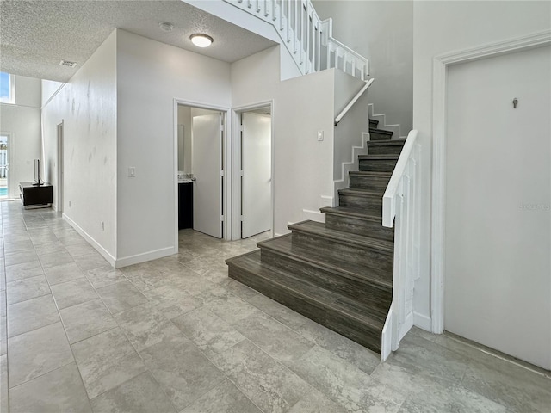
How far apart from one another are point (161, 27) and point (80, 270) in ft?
9.64

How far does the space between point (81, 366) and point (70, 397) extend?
267mm

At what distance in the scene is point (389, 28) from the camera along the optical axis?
466cm

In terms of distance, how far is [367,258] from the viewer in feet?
8.15

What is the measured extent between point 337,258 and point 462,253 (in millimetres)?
972

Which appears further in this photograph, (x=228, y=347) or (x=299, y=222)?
(x=299, y=222)

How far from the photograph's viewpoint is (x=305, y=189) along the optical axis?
145 inches

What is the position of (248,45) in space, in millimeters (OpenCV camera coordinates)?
(-352, -2093, 3787)

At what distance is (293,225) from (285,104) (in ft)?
5.44

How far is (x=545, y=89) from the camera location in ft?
5.85

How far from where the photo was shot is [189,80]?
157 inches

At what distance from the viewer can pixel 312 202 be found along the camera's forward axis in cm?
360

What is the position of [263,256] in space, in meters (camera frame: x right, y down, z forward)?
(-0.13, 0.54, 3.15)

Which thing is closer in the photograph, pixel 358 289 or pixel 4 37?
pixel 358 289

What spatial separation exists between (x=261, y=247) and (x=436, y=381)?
191cm

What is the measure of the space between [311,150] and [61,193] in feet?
21.4

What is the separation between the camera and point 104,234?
3.88 m

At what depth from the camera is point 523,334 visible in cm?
192

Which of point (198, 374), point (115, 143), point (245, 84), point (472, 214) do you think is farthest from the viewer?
point (245, 84)

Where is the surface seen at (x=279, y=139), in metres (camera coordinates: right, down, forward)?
(0.05, -0.90, 3.95)

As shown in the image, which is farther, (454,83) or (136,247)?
(136,247)

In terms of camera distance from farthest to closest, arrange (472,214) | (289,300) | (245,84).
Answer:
1. (245,84)
2. (289,300)
3. (472,214)

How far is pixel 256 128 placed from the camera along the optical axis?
4875 mm
